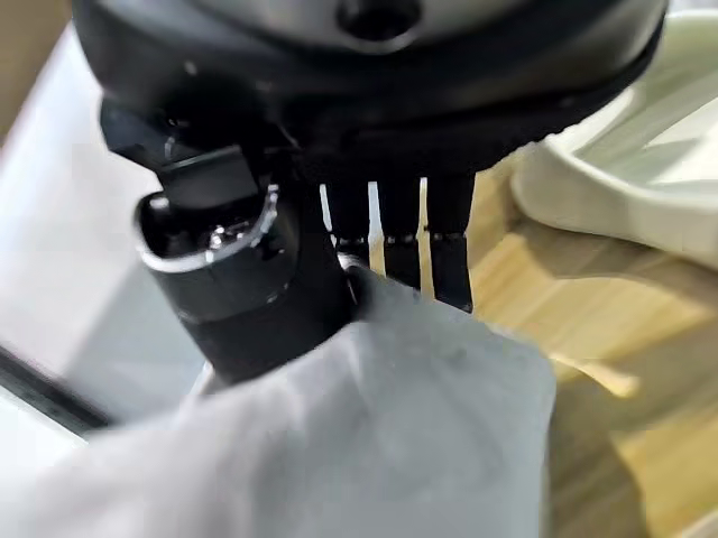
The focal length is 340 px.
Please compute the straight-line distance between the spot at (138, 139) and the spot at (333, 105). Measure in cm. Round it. A string stretched from the spot at (138, 139) to the spot at (333, 105) would measure 3 centimetres.
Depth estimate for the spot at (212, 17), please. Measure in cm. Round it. The spot at (212, 17) has a depth from the camera of 4 centimetres.
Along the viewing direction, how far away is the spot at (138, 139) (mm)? Looking through the camera, the spot at (138, 139) is about 47 millimetres away.
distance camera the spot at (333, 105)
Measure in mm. The spot at (333, 105) appears at a camera distance of 43 millimetres.
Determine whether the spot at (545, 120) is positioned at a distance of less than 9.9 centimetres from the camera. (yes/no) yes
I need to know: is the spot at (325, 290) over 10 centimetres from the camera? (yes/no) no
